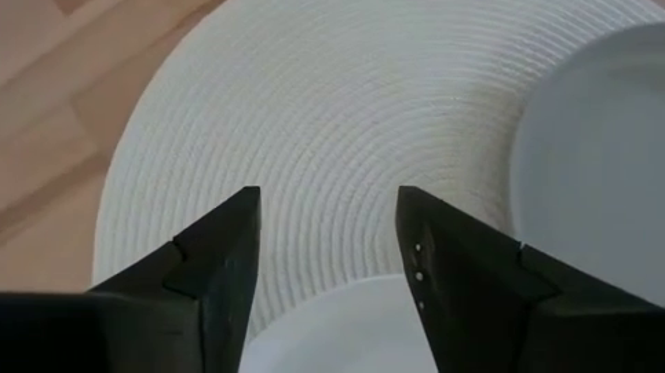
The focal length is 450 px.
In the picture from the camera on the wrist, what's the up/down difference between the white plate at column 351, row 332 and the gripper's direction line? Tell me briefly. -> Roughly 109 millimetres down.
L/R offset to the grey plate at column 611, row 146 from the tips? Tell me briefly. -> Best guess: 172 millimetres right.
How much farther forward along the tool axis is the grey plate at column 611, row 146 than the fingertips? Tell me briefly. -> Approximately 126 millimetres.
hmm, the white plate at column 351, row 332... left of my hand or right? Tell me briefly. -> For the white plate at column 351, row 332, it's right.
The white plate at column 351, row 332: still ahead of the fingertips after they advance 50 millimetres in the direction they face? -> yes
